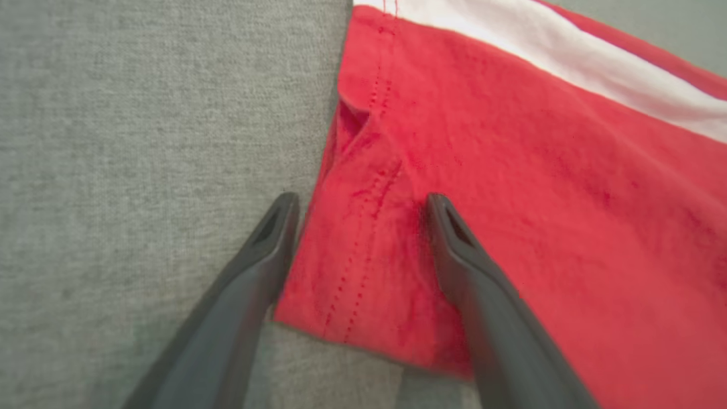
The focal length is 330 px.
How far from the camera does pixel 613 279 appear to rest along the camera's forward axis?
0.108 metres

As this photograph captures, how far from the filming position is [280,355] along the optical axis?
0.260ft

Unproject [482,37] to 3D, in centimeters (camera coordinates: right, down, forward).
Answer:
(4.6, -6.5, 12.5)

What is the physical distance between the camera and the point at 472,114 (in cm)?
11.6

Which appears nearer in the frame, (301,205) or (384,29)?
(301,205)

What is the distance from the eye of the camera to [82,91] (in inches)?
3.31

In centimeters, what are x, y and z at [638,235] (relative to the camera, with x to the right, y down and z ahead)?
(9.7, 1.1, 11.7)

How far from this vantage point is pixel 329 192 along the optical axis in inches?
3.59

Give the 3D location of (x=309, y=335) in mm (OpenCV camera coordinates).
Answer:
(-13, 33, 83)

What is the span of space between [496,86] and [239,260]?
0.106 meters

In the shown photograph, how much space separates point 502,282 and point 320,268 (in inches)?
1.70

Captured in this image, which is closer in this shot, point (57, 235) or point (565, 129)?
point (57, 235)

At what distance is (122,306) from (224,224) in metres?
0.029

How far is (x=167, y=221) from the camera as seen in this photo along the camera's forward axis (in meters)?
0.080

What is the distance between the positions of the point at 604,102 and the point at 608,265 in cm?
7.0

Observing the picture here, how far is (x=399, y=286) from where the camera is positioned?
0.293ft

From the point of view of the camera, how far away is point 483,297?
0.235 feet

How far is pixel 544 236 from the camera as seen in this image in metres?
0.107

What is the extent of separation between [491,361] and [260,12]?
0.128 meters

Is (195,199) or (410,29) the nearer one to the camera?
(195,199)
